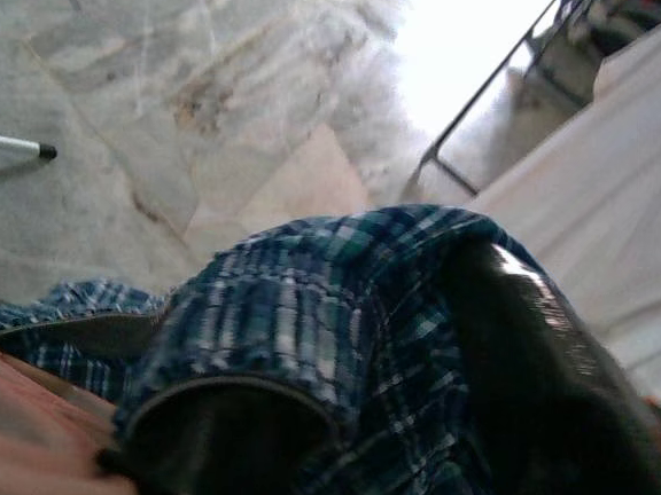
Compute the depth of the surface at column 569, row 236 in camera coordinates. A rough figure will do. Answer in a sentence.
Answer:
Along the camera's viewing axis, the surface at column 569, row 236 is 28 in out.
Out of the surface at column 440, row 152 and the surface at column 383, row 304, which is closer in? Answer in a sentence.
Answer:
Measured from the camera, the closer of the surface at column 440, row 152 and the surface at column 383, row 304 is the surface at column 383, row 304.
dist the surface at column 440, row 152 to the surface at column 383, row 304? A rough figure will do. Reply in plain English.
Answer:
Straight-line distance, the surface at column 440, row 152 to the surface at column 383, row 304: 50 in.
Taking the surface at column 656, row 65 as the reference, how far behind it is the surface at column 449, row 91 in depth? A rough figure will do. Answer in a sentence.
Answer:
Subtracting the depth of the surface at column 656, row 65 from that of the surface at column 449, row 91 gives 33 in.
Tell me if the surface at column 643, row 88 is nearer to the camera than 60 in. Answer yes or no.
Answer:
Yes.
distance from camera to the surface at column 162, row 142? A rough figure will do. Answer in a sentence.
Answer:
In camera coordinates, the surface at column 162, row 142 has a depth of 40 in.
